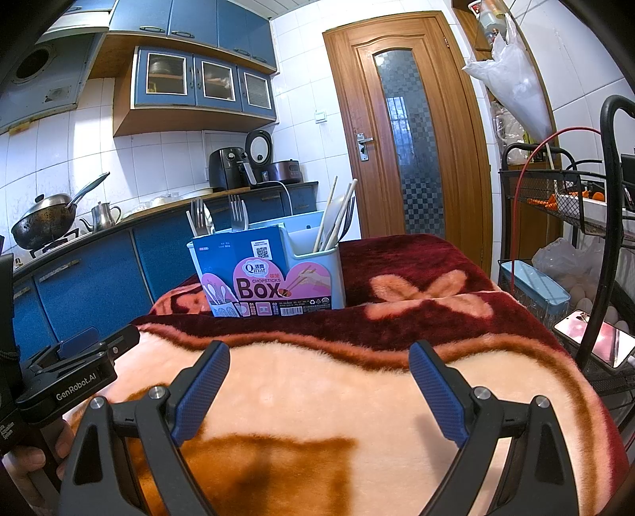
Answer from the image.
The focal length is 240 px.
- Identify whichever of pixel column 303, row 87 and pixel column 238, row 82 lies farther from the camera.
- Pixel column 303, row 87.
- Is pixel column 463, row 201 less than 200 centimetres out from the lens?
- Yep.
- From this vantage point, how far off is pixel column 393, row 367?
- ~17.4 centimetres.
